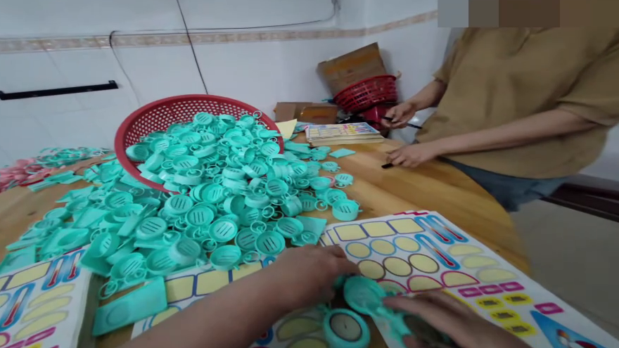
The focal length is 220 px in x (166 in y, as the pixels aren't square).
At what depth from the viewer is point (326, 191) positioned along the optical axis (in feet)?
1.63

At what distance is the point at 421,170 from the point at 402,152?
0.10 meters

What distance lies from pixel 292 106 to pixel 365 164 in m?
1.07

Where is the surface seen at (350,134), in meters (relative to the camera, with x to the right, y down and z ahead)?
(0.153, -0.202, 0.872)

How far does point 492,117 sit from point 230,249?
67.2 centimetres

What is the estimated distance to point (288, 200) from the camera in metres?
0.43

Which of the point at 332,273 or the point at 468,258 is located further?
the point at 468,258

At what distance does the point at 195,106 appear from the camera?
1.876ft

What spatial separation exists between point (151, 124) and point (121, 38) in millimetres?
1111

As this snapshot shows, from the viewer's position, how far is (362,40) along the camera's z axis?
1.94 metres

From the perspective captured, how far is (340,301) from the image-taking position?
29.3 centimetres

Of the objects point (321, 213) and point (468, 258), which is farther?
point (321, 213)

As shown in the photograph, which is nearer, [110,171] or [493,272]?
[493,272]

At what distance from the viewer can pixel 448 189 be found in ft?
1.85

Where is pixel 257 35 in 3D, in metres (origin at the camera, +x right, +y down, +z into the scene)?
(-0.354, -1.255, 1.377)

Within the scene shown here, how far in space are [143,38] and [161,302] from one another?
162.6 cm

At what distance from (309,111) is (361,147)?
821mm

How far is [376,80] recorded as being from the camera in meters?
1.72

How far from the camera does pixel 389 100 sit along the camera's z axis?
177.9 centimetres

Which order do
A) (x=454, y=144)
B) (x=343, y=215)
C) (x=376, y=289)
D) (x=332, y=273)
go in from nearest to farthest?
(x=332, y=273) < (x=376, y=289) < (x=343, y=215) < (x=454, y=144)

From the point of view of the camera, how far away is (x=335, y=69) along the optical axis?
159.2cm

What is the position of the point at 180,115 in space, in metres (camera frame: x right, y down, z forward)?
(-0.367, -0.221, 0.564)

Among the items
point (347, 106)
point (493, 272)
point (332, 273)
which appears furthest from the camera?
point (347, 106)
